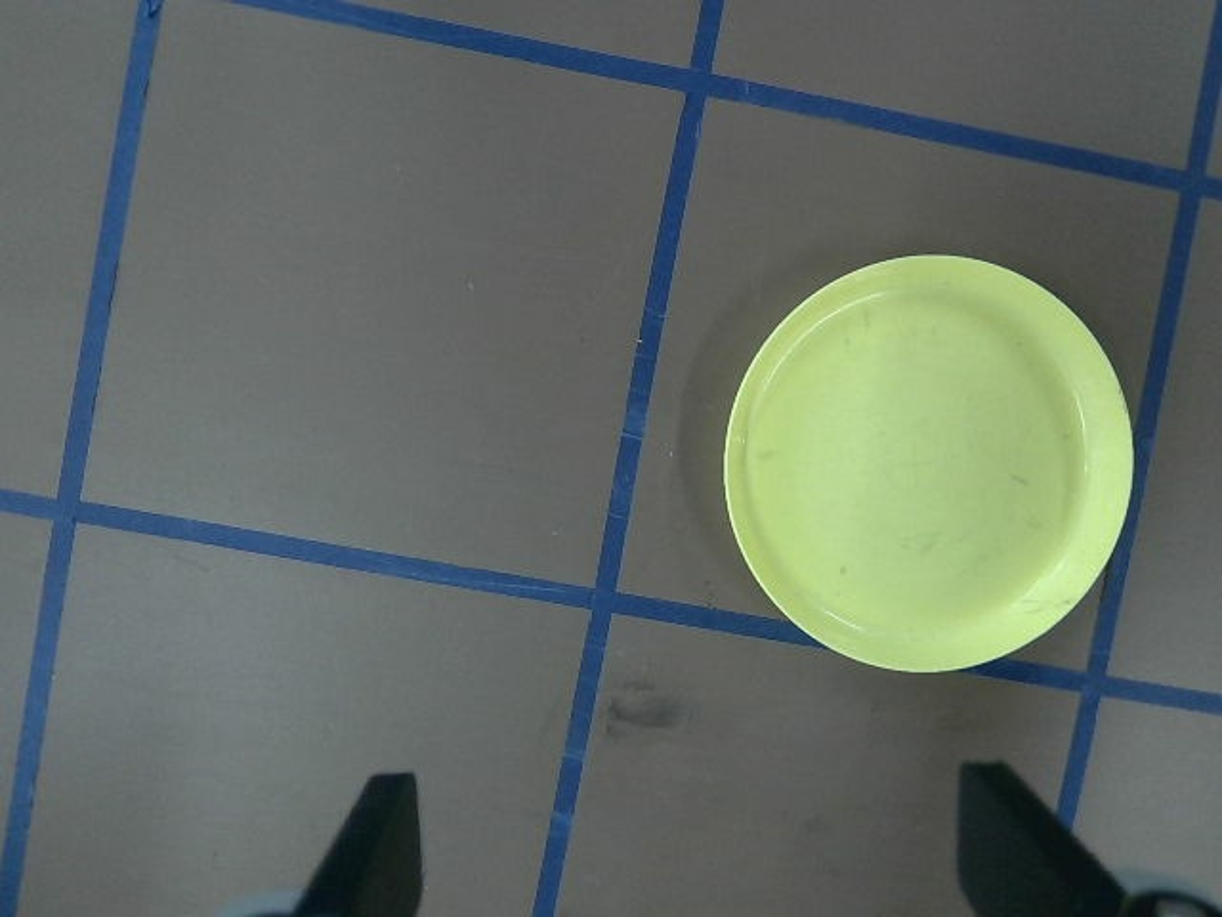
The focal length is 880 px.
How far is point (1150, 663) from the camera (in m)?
0.42
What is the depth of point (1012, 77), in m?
0.40
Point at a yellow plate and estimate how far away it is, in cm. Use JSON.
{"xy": [930, 461], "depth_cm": 40.4}
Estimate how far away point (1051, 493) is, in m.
0.41
